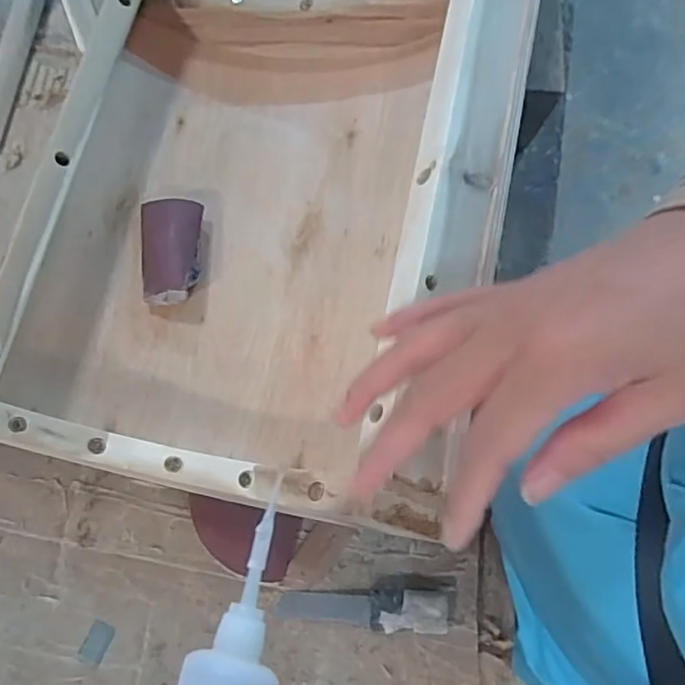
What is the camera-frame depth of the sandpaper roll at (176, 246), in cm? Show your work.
Opposite edges: (172, 198), (172, 306)
Real span across the view ≈ 7.5 cm
Apparent span = 306 - 198 = 108 px
Focal length ≈ 590 px
Depth = focal length * real span / apparent span = 590 * 7.5 / 108 = 41.0 cm
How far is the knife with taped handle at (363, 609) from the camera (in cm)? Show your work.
Opposite edges: (275, 612), (452, 612)
Real span across the view ≈ 11.4 cm
Apparent span = 452 - 275 = 177 px
Depth = focal length * real span / apparent span = 590 * 11.4 / 177 = 38.0 cm
